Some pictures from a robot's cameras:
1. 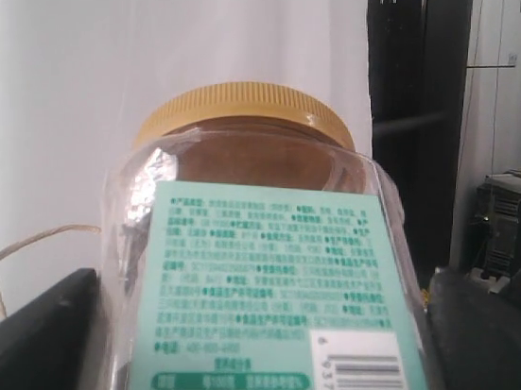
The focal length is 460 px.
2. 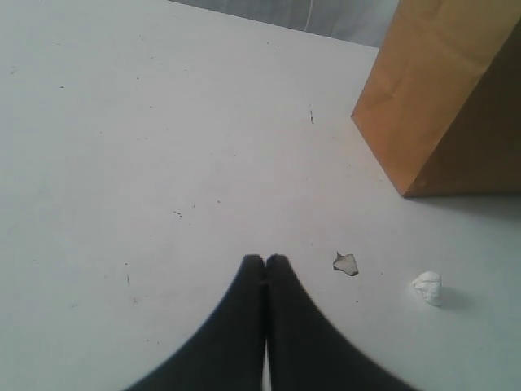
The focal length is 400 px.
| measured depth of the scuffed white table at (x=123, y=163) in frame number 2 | 0.3 m. |
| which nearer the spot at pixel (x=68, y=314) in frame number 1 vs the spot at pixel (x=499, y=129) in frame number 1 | The spot at pixel (x=68, y=314) in frame number 1. |
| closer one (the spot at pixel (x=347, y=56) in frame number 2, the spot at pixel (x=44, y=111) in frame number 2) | The spot at pixel (x=44, y=111) in frame number 2. |
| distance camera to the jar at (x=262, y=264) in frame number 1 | 0.1 m. |
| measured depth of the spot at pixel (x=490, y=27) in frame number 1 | 2.4 m. |
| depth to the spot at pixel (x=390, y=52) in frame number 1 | 2.4 m. |
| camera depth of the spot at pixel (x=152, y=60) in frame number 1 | 0.6 m. |
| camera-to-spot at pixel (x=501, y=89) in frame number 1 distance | 2.7 m. |
